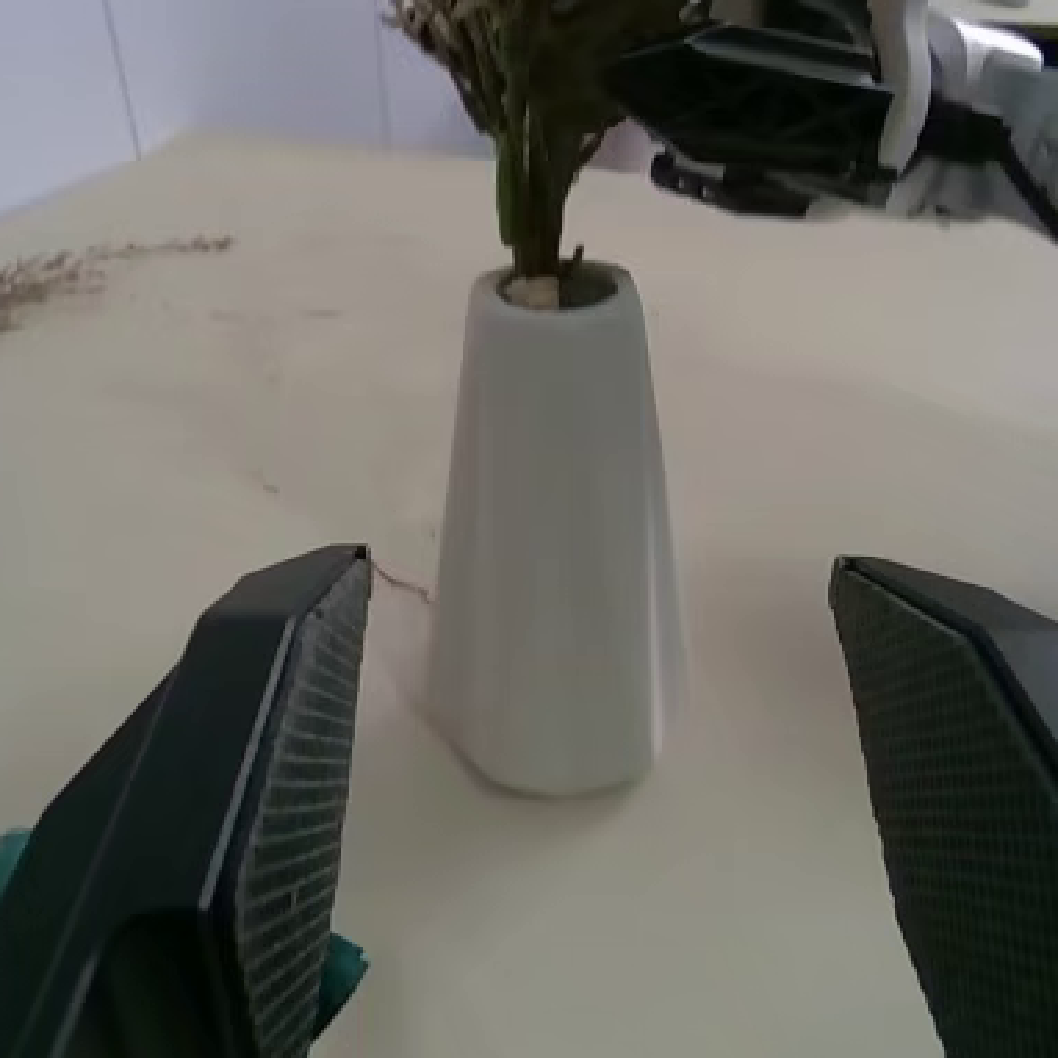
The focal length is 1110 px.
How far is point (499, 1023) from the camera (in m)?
0.25
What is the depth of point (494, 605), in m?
0.28
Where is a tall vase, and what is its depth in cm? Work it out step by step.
Pixel: (558, 638)
Edges: (444, 531), (668, 531)
Size in the image = 668 - 444 = 224 px
Physical size: about 5.7 cm
Depth = focal length * physical size / size in the image = 1110 * 5.7 / 224 = 28.2 cm
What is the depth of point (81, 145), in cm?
86.0
